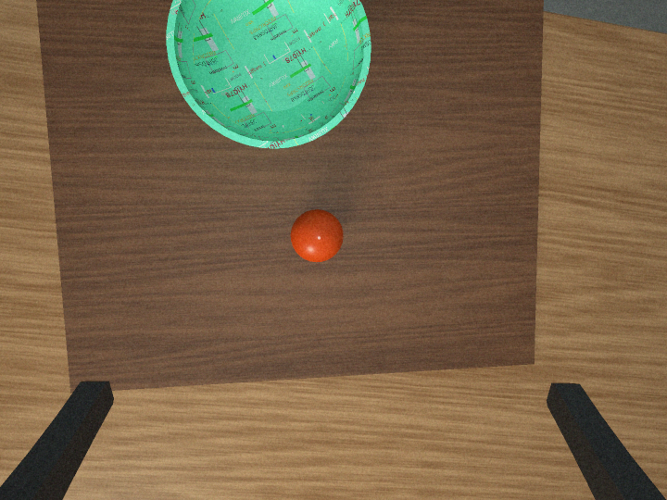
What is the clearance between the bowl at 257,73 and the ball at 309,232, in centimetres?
Approximately 5cm
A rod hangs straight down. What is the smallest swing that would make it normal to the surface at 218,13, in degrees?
Approximately 42°
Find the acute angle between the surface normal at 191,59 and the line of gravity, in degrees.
Approximately 55°
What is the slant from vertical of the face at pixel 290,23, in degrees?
Approximately 90°
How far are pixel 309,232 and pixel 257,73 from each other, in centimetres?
Approximately 13cm
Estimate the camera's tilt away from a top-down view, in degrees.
Approximately 9°
